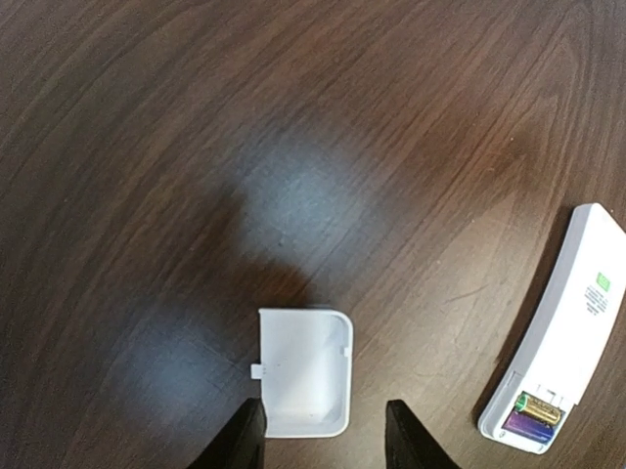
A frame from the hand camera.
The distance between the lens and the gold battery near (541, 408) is 12.9 cm.
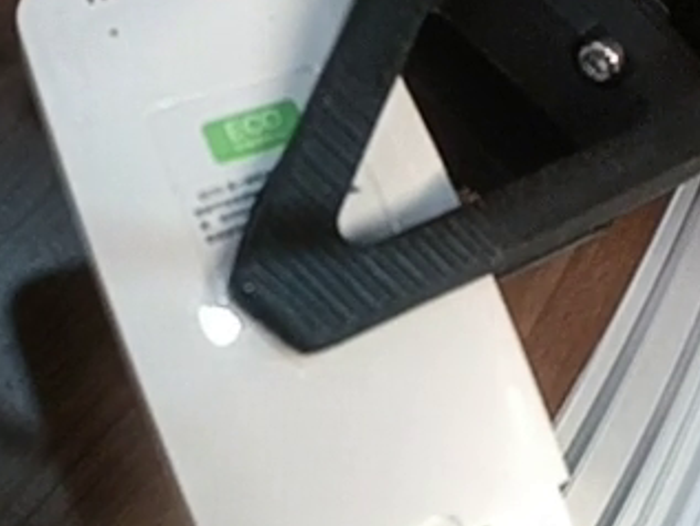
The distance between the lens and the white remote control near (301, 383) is 9.7 cm.
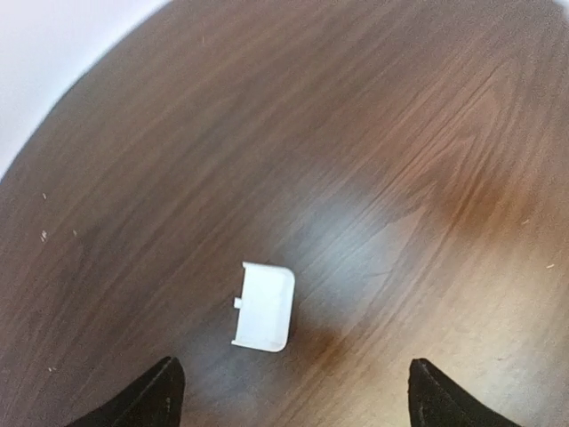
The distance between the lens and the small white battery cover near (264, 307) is 19.3 cm.
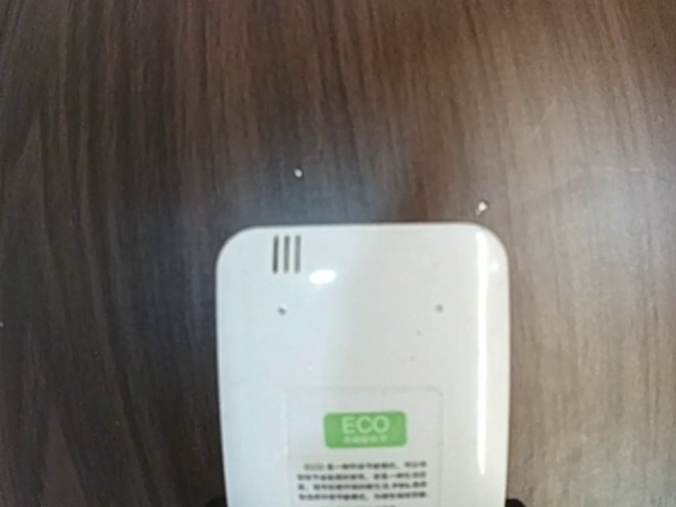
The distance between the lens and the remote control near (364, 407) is 8.1 cm.
